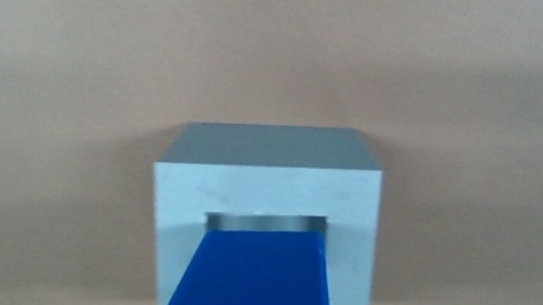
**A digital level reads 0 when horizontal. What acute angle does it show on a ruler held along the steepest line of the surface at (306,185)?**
3 degrees

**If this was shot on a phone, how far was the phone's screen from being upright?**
76 degrees

